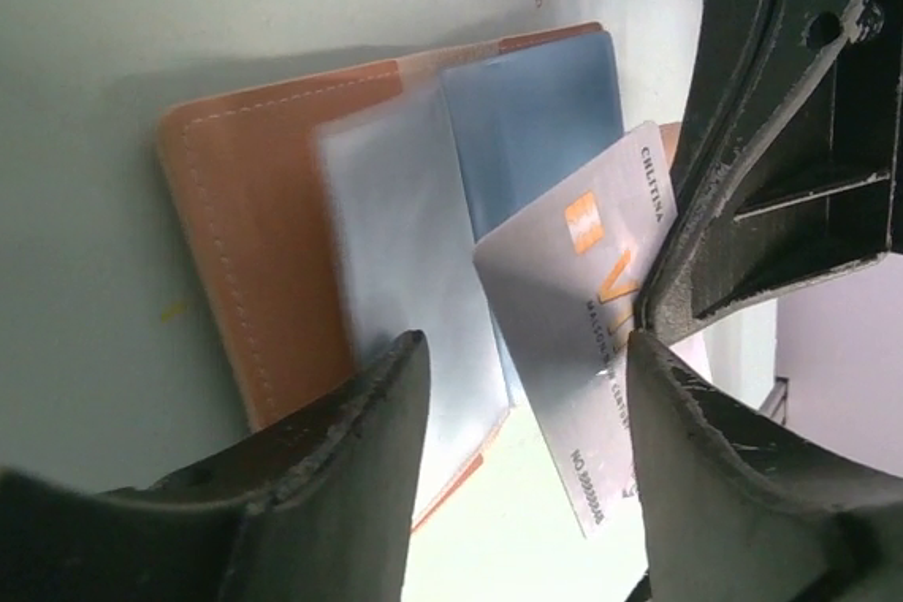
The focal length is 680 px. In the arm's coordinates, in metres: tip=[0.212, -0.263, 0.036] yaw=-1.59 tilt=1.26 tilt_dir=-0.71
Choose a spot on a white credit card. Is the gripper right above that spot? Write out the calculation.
White credit card: pixel (564, 259)
Where the gripper would land: (525, 346)
Gap right in the image ≈ -0.008 m, after correcting for the viewing angle (in raw pixels, the point is right of the landing spot)
Gap up in the image ≈ 0.020 m
Image right, in the arm's axes = (cos(yaw), sin(yaw)) = (cos(-1.59), sin(-1.59)) = (-0.019, -1.000)
Image up, in the arm's axes = (-sin(yaw), cos(yaw)) = (1.000, -0.019)
Move = gap right × image right + gap up × image up = -0.008 × (-0.019, -1.000) + 0.020 × (1.000, -0.019) = (0.020, 0.008) m
Goal = tip + move = (0.212, -0.263) + (0.020, 0.008) = (0.232, -0.255) m
Length of the move = √(0.020² + 0.008²) = 0.022 m
Lined up (within 0.02 m)? 0.022 ≥ 0.02, so no
